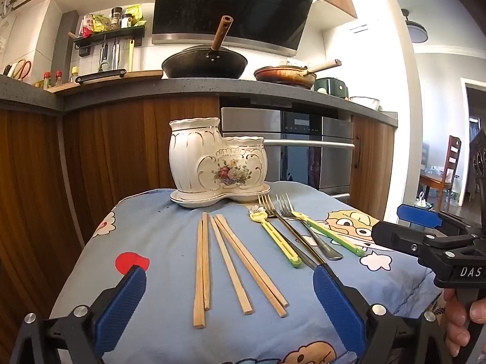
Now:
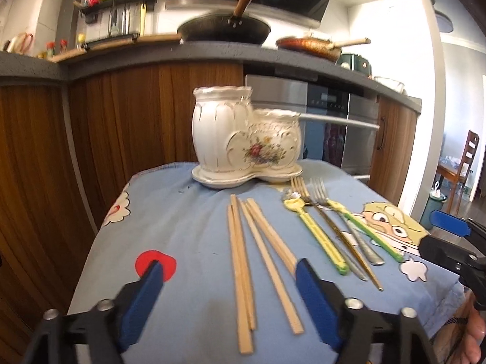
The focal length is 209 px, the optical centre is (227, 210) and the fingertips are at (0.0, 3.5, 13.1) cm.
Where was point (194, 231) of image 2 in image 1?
[167, 239]
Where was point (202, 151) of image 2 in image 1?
[177, 175]
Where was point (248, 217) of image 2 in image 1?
[215, 228]
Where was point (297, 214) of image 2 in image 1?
[261, 224]
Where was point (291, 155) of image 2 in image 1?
[257, 175]
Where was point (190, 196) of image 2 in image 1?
[167, 215]
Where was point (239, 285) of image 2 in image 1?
[199, 277]
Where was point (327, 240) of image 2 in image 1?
[284, 241]
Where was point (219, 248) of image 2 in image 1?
[187, 251]
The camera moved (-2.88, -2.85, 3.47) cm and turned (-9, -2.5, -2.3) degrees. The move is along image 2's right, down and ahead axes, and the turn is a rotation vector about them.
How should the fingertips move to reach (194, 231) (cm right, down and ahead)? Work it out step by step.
In image 1: (167, 239)
Lens distortion: small
Without the rotation = (167, 239) rotated by (9, 2.5, 2.3) degrees = (177, 204)
Disparity in y = 204 − 231 = -27 px
Pixels from centre = 204 − 210 = -6 px
Depth = (focal length × move down − pixels from centre × move ahead) / disparity = (209 × (-2.85) − (-6) × 3.47) / (-27) = (-595.65 − (-20.82)) / (-27) = -574.83 / (-27) = 21.3 cm
Right of the camera = (x − centre x) × depth / focal length = (194 − 227) × 21.3 / 209 = -3.4 cm
Down from the camera = (y − centre y) × depth / focal length = (231 − 210) × 21.3 / 209 = 2.1 cm
Offset = (right, down, depth) − fingertips = (-3.4, 2.1, 21.3) − (0.0, 3.5, 13.1) = (-3.4, -1.4, 8.2) cm
If I closed now, would that point be between the fingertips? no
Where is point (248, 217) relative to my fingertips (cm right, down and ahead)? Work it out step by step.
In image 1: (215, 228)
Lens distortion: small
Without the rotation = (215, 228) rotated by (9, 2.5, 2.3) degrees = (224, 195)
Disparity in x = 224 − 248 = -24 px
Pixels from centre = 224 − 227 = -3 px
Depth = (focal length × move right − pixels from centre × move ahead) / disparity = (209 × (-2.88) − (-3) × 3.47) / (-24) = (-601.92 − (-10.41)) / (-24) = -591.51 / (-24) = 24.6 cm
Right of the camera = (x − centre x) × depth / focal length = (248 − 227) × 24.6 / 209 = 2.5 cm
Down from the camera = (y − centre y) × depth / focal length = (217 − 210) × 24.6 / 209 = 0.8 cm
Offset = (right, down, depth) − fingertips = (2.5, 0.8, 24.6) − (0.0, 3.5, 13.1) = (2.5, -2.7, 11.5) cm
If I closed now, would that point be between the fingertips? no
